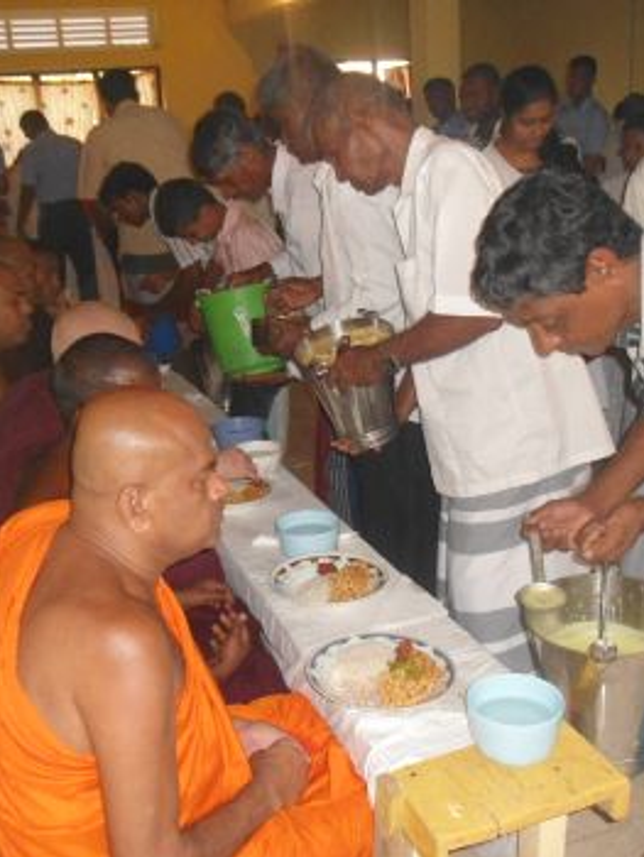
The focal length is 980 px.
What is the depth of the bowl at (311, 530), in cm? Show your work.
Endpoints: (275, 532), (339, 532)
Actual span ≈ 14.5 cm
Apparent span = 339 - 275 = 64 px
Depth = focal length * actual span / apparent span = 980 * 14.5 / 64 = 222.0 cm
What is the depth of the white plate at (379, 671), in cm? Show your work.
Endpoints: (306, 667), (452, 682)
Actual span ≈ 24.2 cm
Apparent span = sqrt((452 - 306)^2 + (682 - 667)^2) = 147 px
Depth = focal length * actual span / apparent span = 980 * 24.2 / 147 = 161.3 cm
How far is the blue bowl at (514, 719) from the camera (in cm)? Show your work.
Endpoints: (465, 709), (565, 709)
Actual span ≈ 14.5 cm
Apparent span = 565 - 465 = 100 px
Depth = focal length * actual span / apparent span = 980 * 14.5 / 100 = 142.1 cm
